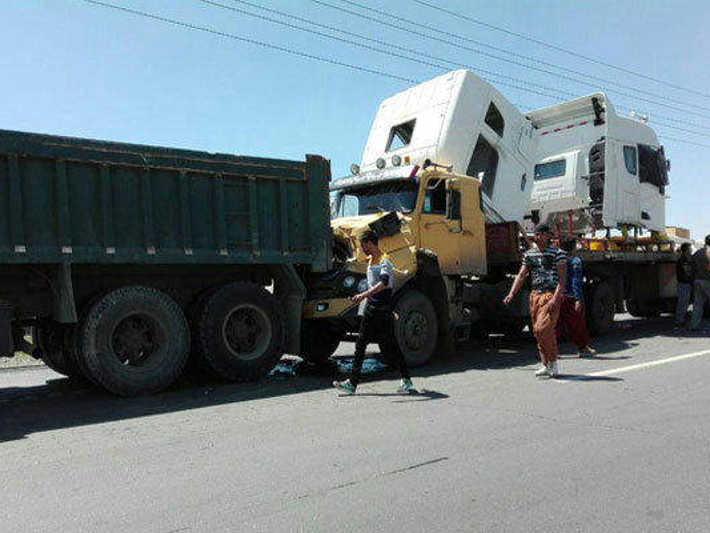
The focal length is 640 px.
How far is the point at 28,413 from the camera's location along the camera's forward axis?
646 cm

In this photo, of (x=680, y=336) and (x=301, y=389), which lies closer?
(x=301, y=389)

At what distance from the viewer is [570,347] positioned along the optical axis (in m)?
11.0

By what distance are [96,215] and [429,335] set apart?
4710mm

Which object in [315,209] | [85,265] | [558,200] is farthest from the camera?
[558,200]

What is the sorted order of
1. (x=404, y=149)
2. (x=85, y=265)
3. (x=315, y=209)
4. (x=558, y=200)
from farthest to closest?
(x=558, y=200)
(x=404, y=149)
(x=315, y=209)
(x=85, y=265)

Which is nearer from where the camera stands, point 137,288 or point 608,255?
point 137,288

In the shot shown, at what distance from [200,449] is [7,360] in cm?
734

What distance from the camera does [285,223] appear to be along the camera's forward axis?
27.0 feet

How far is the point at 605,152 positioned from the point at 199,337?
932 cm

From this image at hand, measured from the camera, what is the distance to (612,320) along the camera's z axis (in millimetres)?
12677

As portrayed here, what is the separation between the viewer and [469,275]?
10038mm

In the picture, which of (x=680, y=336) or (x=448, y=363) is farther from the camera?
(x=680, y=336)

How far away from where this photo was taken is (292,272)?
832 centimetres

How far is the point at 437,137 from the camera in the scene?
34.4 feet

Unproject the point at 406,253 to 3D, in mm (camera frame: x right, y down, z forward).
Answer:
(710, -173, 8844)

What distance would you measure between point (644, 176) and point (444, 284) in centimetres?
697

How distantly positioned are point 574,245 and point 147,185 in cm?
669

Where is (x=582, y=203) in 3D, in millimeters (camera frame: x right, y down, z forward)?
(4646, -1292, 13276)

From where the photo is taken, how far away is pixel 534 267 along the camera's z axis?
26.0 ft

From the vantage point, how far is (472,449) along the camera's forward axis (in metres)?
4.73

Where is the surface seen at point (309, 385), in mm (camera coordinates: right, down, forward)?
(-543, 1428, 7699)

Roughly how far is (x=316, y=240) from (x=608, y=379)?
3928 mm
